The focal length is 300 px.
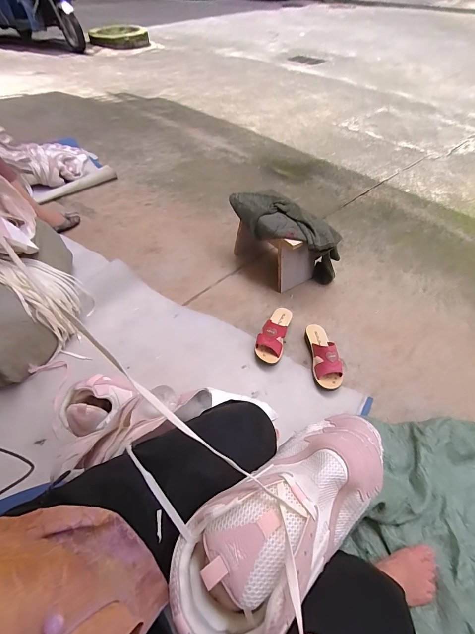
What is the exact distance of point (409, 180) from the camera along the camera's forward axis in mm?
1828

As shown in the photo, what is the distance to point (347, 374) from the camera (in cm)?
91.5

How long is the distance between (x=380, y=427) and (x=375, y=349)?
276mm

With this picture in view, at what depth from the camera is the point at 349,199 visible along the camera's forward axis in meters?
1.63

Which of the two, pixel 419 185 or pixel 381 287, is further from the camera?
pixel 419 185

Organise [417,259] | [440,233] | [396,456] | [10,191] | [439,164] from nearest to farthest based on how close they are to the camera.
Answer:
[396,456]
[10,191]
[417,259]
[440,233]
[439,164]

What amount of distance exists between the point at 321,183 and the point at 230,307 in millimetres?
1060

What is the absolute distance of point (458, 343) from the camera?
3.308 feet

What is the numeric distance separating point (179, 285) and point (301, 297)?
18.23 inches

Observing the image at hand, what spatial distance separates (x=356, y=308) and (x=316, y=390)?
1.298 ft

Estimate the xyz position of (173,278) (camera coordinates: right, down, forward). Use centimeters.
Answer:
(-24.6, -15.0, 117.3)

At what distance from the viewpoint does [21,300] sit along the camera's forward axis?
832mm

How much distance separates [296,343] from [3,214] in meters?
0.99

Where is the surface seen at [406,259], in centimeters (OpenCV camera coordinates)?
(71.0, -24.1, 127.7)

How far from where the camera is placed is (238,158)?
6.340ft

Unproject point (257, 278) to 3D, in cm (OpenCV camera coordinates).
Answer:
(7.6, -15.0, 117.2)

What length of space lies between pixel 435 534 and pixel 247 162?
192.2cm

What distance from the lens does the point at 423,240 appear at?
1.36 meters

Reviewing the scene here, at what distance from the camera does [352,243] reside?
1342 millimetres

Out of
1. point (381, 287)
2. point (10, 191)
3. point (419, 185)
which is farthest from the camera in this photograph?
point (419, 185)

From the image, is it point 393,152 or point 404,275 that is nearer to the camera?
point 404,275

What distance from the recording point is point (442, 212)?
156.3cm

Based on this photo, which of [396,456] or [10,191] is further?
[10,191]
